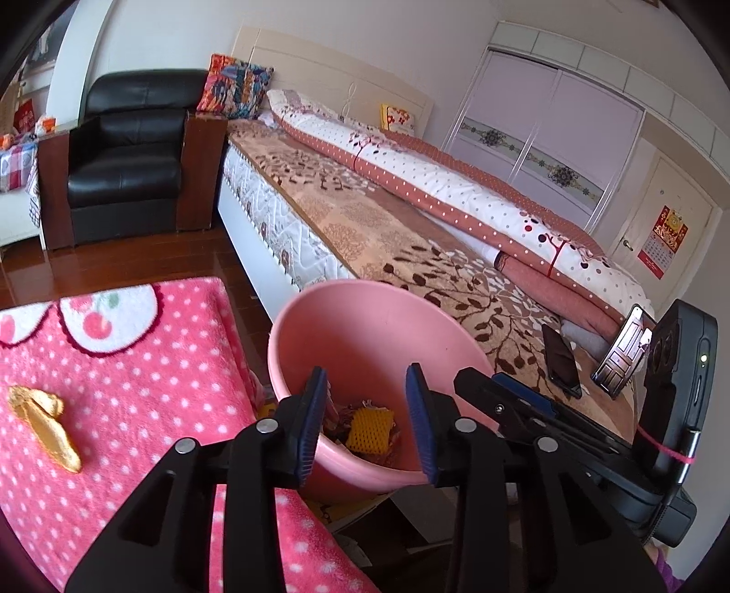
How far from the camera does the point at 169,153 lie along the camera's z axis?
0.892 metres

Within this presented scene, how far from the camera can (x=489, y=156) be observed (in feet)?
7.671

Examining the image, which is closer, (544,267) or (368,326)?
(368,326)

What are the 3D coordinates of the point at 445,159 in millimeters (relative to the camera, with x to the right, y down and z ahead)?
(496, -885, 1556)

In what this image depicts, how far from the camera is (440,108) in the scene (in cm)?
218.9

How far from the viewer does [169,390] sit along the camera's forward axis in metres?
0.168

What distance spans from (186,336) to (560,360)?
1.593 ft

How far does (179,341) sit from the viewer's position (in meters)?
0.199

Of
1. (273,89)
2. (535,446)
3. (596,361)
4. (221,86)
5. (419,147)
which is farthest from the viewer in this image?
(419,147)

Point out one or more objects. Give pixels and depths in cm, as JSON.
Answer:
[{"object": "pink dotted blanket", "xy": [137, 365], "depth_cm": 16.7}]

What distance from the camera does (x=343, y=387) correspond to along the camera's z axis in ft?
1.309

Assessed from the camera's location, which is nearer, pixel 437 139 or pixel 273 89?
pixel 273 89

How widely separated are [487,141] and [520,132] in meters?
0.384

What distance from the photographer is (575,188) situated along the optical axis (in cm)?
178.8

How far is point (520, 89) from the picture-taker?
6.082ft

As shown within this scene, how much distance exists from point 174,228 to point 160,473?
52.39 inches

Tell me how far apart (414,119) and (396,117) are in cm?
35.2

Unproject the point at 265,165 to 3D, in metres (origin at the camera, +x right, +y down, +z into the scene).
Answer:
(-0.285, -0.380, 0.692)
